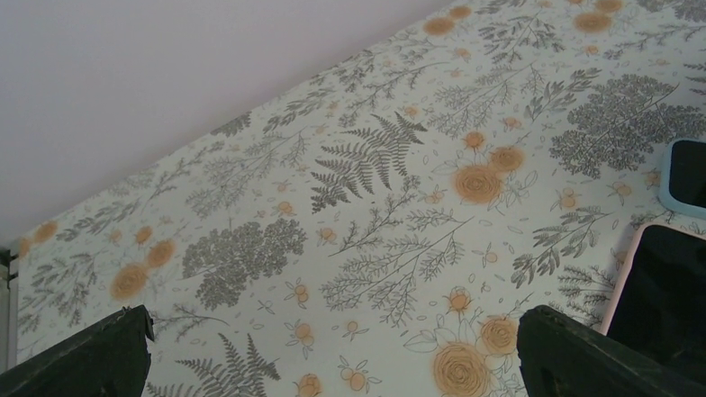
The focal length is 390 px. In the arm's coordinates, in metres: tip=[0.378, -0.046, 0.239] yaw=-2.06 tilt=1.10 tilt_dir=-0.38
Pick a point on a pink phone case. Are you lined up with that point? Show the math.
Pink phone case: pixel (654, 223)
Where the gripper would land if lowered straight down: below the image
Offset right in the image ≈ 0.218 m
Offset up in the image ≈ 0.139 m
Image right, in the arm's axes = (cos(yaw), sin(yaw)) = (cos(-2.06), sin(-2.06)) = (-0.470, -0.883)
Image up, in the arm's axes = (-sin(yaw), cos(yaw)) = (0.883, -0.470)
Move = offset right × image right + offset up × image up = 0.218 × (-0.470, -0.883) + 0.139 × (0.883, -0.470) = (0.020, -0.258) m
Target = tip + move = (0.378, -0.046) + (0.020, -0.258) = (0.398, -0.304) m
Distance to move = √(0.020² + (-0.258)²) = 0.259 m
Lined up (within 0.02 m)? 0.259 ≥ 0.02, so no
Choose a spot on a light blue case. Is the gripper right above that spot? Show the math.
Light blue case: pixel (670, 203)
Where the gripper would land if lowered straight down: below the image
Offset right in the image ≈ 0.236 m
Offset up in the image ≈ 0.154 m
Image right, in the arm's axes = (cos(yaw), sin(yaw)) = (cos(-2.06), sin(-2.06)) = (-0.470, -0.883)
Image up, in the arm's axes = (-sin(yaw), cos(yaw)) = (0.883, -0.470)
Move = offset right × image right + offset up × image up = 0.236 × (-0.470, -0.883) + 0.154 × (0.883, -0.470) = (0.025, -0.281) m
Target = tip + move = (0.378, -0.046) + (0.025, -0.281) = (0.403, -0.327) m
Distance to move = √(0.025² + (-0.281)²) = 0.282 m
Lined up (within 0.02 m)? 0.282 ≥ 0.02, so no
